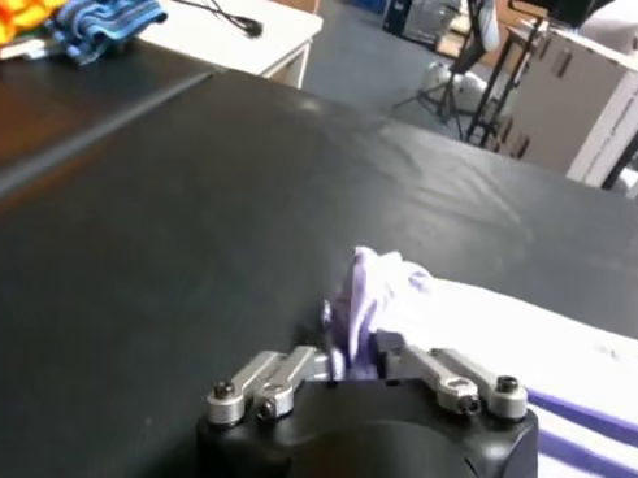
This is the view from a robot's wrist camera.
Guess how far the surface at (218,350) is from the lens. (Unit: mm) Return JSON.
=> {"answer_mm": 191}
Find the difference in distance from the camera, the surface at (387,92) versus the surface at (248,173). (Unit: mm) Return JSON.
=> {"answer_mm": 2303}
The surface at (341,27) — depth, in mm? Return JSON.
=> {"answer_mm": 3462}
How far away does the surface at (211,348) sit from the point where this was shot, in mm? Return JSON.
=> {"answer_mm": 191}
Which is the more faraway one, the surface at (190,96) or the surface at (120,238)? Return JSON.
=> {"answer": "surface at (190,96)"}
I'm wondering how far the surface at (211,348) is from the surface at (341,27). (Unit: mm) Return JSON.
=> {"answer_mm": 3724}
